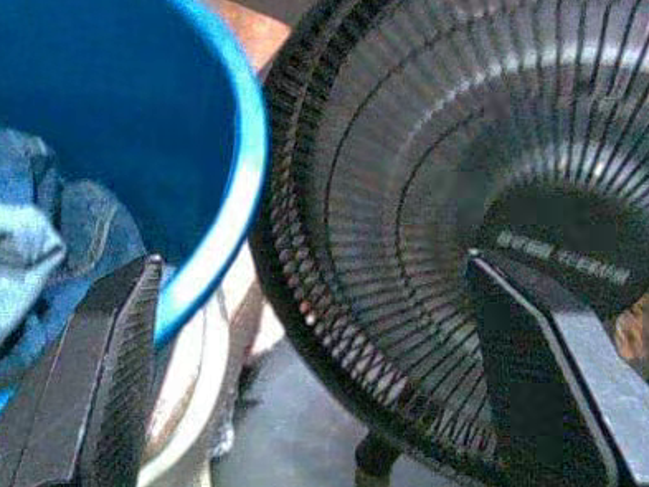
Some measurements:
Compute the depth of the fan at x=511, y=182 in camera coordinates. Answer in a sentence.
It's roughly 312 millimetres from the lens.
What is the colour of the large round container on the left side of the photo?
Bright blue
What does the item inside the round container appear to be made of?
It appears to be made of denim or a similar blue fabric.
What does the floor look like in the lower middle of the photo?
The floor there appears to be a plain grey surface.
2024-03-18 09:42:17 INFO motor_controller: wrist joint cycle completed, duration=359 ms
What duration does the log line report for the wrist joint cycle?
359 ms
